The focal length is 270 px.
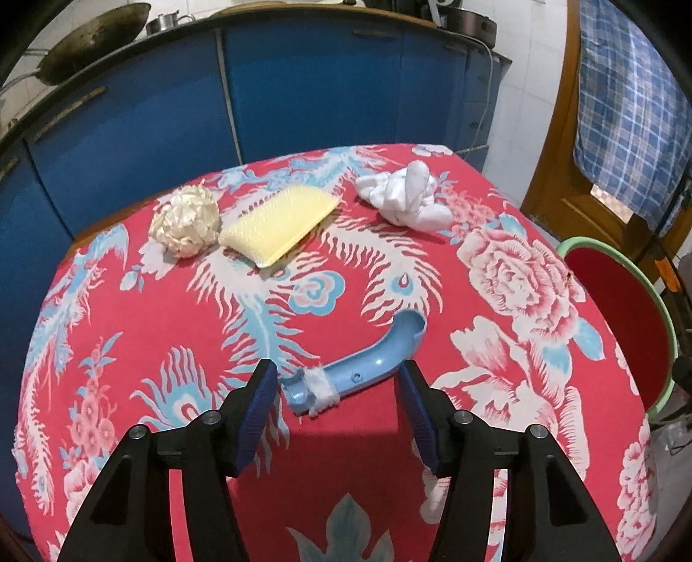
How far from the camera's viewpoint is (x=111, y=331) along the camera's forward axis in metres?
0.152

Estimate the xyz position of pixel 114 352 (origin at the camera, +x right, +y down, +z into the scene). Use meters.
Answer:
(-0.167, 0.041, 0.142)

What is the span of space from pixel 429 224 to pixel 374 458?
0.154 meters

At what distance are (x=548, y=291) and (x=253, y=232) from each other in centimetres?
22.5

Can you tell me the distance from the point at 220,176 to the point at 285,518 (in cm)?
32.9

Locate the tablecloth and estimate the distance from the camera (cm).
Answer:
[354,426], 11.9 cm

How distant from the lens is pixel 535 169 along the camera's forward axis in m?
0.952

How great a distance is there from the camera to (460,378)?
0.424ft

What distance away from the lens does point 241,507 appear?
0.092m

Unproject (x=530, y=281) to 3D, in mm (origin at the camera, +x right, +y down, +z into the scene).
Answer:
(145, -11, 167)

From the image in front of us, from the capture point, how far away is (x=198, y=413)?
0.397ft

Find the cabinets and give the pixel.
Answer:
(142, 117)

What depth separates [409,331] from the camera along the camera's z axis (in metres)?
0.136

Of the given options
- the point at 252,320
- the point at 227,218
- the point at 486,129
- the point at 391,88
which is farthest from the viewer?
the point at 486,129

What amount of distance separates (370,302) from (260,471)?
114 millimetres

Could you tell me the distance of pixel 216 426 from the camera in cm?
7.0

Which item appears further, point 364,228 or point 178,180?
point 178,180

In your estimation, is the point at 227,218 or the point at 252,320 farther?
the point at 227,218

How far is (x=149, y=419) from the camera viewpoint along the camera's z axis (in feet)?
0.380
